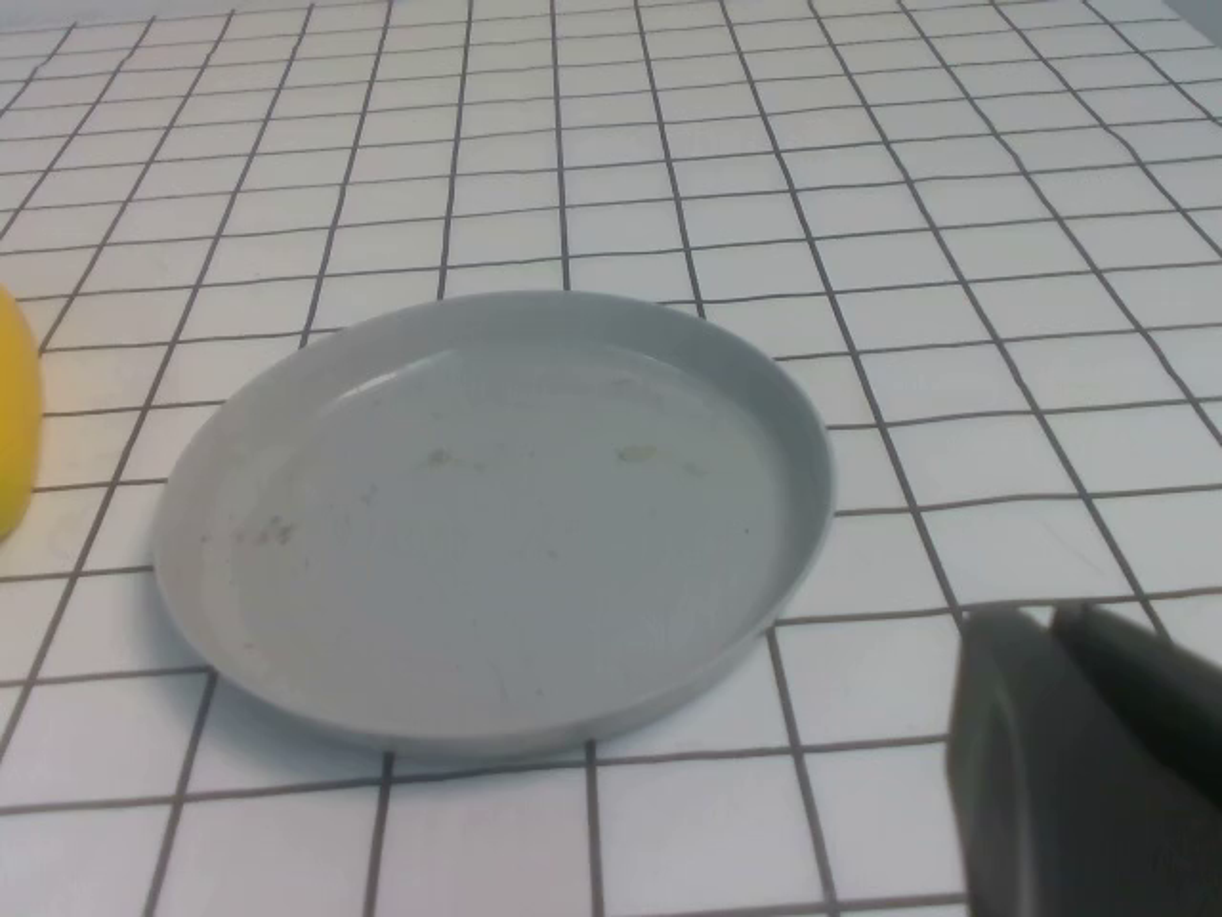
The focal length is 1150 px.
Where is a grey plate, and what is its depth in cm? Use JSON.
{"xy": [493, 524], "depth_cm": 33.4}
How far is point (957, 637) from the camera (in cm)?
29.4
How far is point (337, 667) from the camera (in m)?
0.296
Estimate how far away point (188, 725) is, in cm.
28.6
